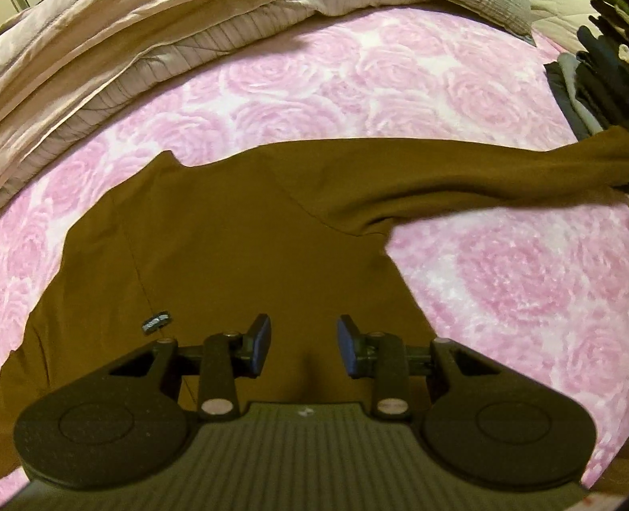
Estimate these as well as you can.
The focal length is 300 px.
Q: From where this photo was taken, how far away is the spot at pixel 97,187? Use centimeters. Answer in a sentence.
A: The spot at pixel 97,187 has a depth from the camera of 32.8cm.
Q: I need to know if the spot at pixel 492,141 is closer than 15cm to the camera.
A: No.
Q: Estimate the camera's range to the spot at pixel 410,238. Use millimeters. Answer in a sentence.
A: The distance from the camera to the spot at pixel 410,238 is 282mm.
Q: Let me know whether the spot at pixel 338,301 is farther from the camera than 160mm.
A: Yes.
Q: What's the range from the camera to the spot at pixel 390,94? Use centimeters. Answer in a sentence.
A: The range from the camera to the spot at pixel 390,94 is 35.5cm.
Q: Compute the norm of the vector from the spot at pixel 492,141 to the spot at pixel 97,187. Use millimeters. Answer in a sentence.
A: The Euclidean distance from the spot at pixel 492,141 to the spot at pixel 97,187 measures 530mm.
